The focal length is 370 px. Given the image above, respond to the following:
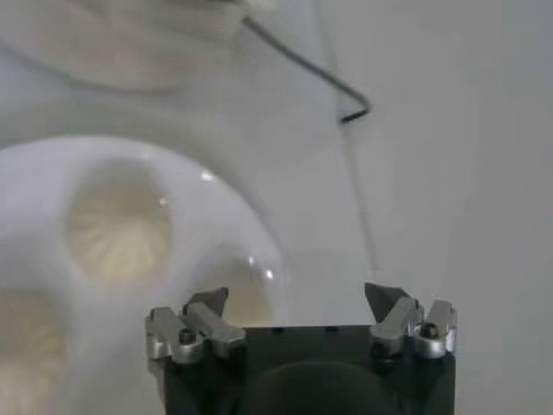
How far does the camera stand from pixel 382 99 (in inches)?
20.20

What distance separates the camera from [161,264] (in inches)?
12.57

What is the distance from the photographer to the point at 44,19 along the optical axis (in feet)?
1.07

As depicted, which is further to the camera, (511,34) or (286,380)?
(511,34)

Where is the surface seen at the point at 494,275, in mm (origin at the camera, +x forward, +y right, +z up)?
(412, 250, -78)

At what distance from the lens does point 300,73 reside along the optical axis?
52.4cm

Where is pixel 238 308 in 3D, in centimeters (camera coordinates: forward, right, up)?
(35.2, -3.6, -9.6)

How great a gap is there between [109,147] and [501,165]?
15.81 inches

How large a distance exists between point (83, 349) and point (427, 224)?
387mm

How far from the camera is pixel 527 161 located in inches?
15.24

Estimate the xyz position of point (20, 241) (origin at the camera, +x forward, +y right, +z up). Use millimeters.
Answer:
(265, -180, -24)

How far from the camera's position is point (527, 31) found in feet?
1.26

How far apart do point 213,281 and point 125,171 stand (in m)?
0.12

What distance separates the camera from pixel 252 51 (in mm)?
480

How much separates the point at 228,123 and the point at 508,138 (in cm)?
31.3

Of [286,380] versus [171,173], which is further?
[171,173]

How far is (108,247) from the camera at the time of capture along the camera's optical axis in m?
0.30

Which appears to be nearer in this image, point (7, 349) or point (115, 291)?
point (7, 349)

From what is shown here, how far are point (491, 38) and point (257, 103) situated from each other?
279 mm

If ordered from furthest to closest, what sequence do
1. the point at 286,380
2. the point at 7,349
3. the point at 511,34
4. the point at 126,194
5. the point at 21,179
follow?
the point at 511,34 → the point at 126,194 → the point at 21,179 → the point at 7,349 → the point at 286,380

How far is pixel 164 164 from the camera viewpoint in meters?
0.34

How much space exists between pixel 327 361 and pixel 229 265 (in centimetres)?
22.6

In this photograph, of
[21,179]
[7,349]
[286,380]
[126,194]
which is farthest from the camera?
[126,194]
